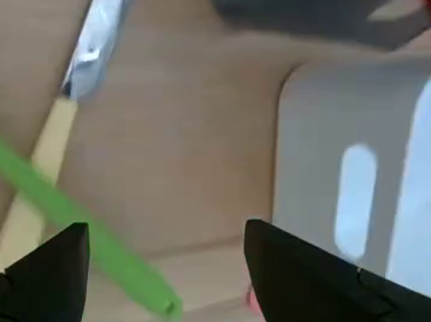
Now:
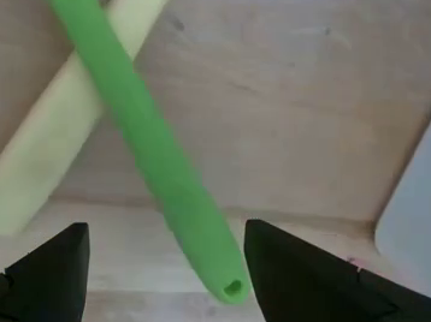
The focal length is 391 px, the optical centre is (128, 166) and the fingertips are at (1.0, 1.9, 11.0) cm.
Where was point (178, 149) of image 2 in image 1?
[96, 230]
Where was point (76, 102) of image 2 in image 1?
[30, 221]
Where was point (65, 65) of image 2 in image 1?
[15, 200]
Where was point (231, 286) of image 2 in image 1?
[169, 307]
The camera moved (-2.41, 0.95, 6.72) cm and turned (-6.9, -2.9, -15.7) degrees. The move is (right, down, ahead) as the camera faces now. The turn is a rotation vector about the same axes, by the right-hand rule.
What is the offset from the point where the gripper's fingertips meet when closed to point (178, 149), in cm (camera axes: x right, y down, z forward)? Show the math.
In image 1: (96, 230)
Lens distortion: small
With the camera's turn undone = (96, 230) rotated by (6.9, 2.9, 15.7) degrees = (106, 175)
Disparity in x = 106 − 178 = -72 px
Pixels from centre = 106 − 128 = -22 px
Depth = (focal length × move right − pixels from centre × move ahead) ÷ disparity = (391 × (-2.41) − (-22) × 6.72) ÷ (-72) = (-942.31 − (-147.84)) ÷ (-72) = -794.47 ÷ (-72) = 11.0 cm
Right of the camera = (x − centre x) × depth ÷ focal length = (178 − 128) × 11.0 ÷ 391 = 1.4 cm
Down from the camera = (y − centre y) × depth ÷ focal length = (149 − 166) × 11.0 ÷ 391 = -0.5 cm
From the fingertips = (right, down, depth) − fingertips = (1.4, -0.5, 11.0) − (1.0, 1.9, 11.0) = (0.4, -2.4, 0.0) cm
If I closed now, would that point be between the fingertips? no
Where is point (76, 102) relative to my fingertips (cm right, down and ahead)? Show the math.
In image 1: (30, 221)
Lens distortion: small
With the camera's turn undone = (30, 221) rotated by (6.9, 2.9, 15.7) degrees = (46, 148)
Disparity in y = 148 − 102 = 46 px
Pixels from centre = 148 − 166 = -18 px
Depth = (focal length × move down − pixels from centre × move ahead) ÷ disparity = (391 × 0.95 − (-18) × 6.72) ÷ 46 = (371.45 − (-120.96)) ÷ 46 = 492.41 ÷ 46 = 10.7 cm
Right of the camera = (x − centre x) × depth ÷ focal length = (76 − 128) × 10.7 ÷ 391 = -1.4 cm
Down from the camera = (y − centre y) × depth ÷ focal length = (102 − 166) × 10.7 ÷ 391 = -1.8 cm
From the fingertips = (right, down, depth) − fingertips = (-1.4, -1.8, 10.7) − (1.0, 1.9, 11.0) = (-2.4, -3.7, -0.3) cm
If I closed now, would that point be between the fingertips? no
